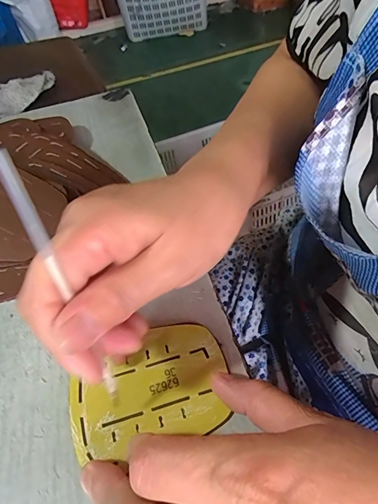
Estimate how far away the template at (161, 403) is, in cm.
20.2
